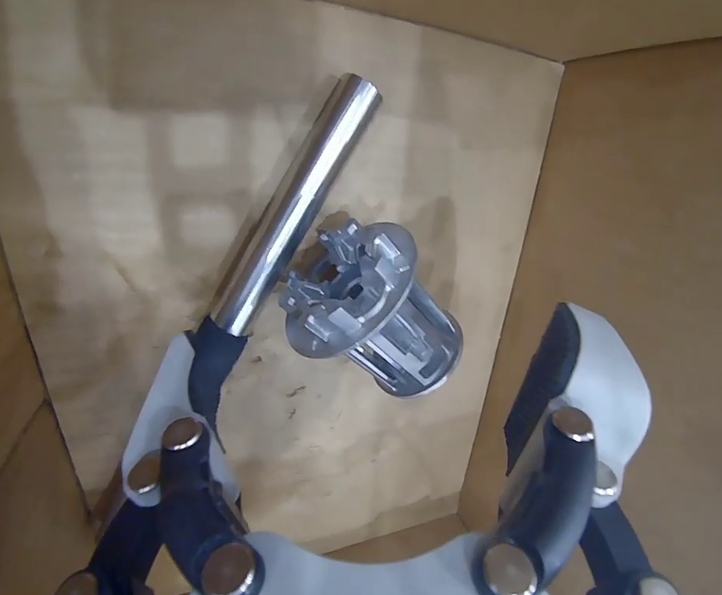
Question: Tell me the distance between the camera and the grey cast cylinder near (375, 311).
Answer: 130mm

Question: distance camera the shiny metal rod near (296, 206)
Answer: 141mm

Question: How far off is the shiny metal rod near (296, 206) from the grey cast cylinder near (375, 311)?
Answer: 49mm

